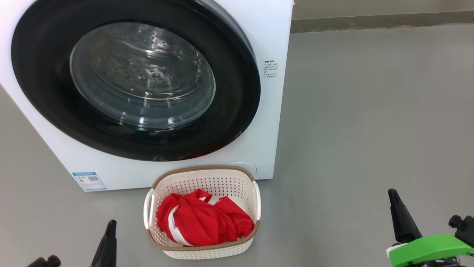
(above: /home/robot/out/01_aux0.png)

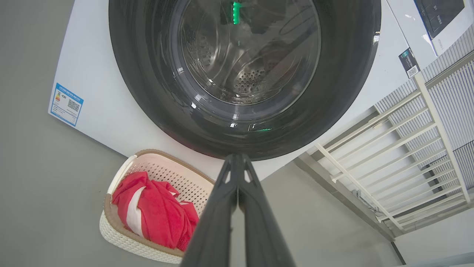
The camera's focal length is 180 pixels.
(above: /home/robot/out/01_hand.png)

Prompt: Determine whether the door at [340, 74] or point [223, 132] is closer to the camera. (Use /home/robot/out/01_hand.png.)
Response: the door at [340, 74]

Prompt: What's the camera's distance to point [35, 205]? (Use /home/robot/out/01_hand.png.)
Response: 0.344 metres

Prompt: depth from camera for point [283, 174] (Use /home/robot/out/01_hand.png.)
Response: 1.267 metres

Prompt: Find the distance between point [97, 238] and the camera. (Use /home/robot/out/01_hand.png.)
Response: 0.378 metres

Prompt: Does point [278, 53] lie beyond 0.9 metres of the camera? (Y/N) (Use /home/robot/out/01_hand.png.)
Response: N

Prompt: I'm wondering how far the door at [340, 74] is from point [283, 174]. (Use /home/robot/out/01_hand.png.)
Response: 1.019 metres

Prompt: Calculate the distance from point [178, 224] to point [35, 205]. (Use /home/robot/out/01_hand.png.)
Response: 0.291 metres

